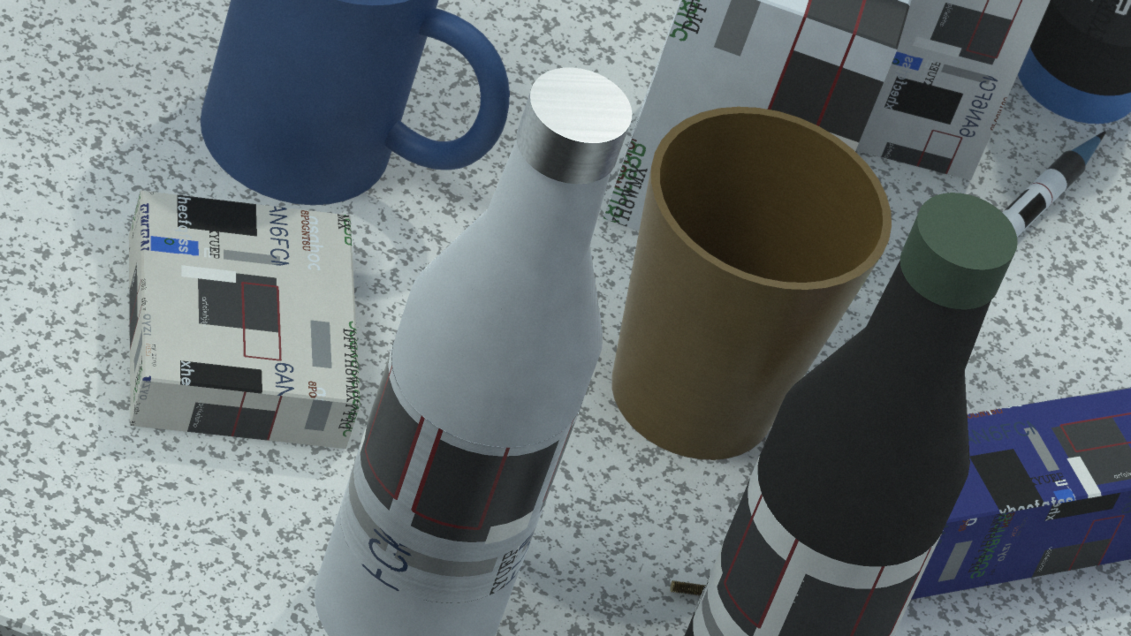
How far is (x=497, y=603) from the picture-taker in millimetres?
1477

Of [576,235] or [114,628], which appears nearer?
[576,235]

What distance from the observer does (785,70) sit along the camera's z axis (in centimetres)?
158.2

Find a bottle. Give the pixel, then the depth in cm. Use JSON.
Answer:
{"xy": [866, 450], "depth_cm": 138.5}

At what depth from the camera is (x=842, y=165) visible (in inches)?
61.32

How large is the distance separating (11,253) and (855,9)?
0.961 ft

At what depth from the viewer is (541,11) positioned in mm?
1714

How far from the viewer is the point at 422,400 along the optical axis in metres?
1.405

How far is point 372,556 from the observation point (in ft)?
4.778

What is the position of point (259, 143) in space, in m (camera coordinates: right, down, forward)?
(-0.104, -0.059, 1.602)

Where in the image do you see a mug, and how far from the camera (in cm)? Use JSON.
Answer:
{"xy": [336, 94], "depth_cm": 158.0}

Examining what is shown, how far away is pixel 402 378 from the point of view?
4.629 ft

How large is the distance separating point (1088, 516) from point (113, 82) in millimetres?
369

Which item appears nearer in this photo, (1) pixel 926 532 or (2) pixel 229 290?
(1) pixel 926 532

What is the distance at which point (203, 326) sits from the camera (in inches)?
60.47

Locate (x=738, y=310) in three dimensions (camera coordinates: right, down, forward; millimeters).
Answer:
(56, -2, 1516)

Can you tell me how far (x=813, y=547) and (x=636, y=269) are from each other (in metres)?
0.171

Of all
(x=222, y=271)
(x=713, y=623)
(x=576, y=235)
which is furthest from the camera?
(x=222, y=271)

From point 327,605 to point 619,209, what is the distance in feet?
0.729
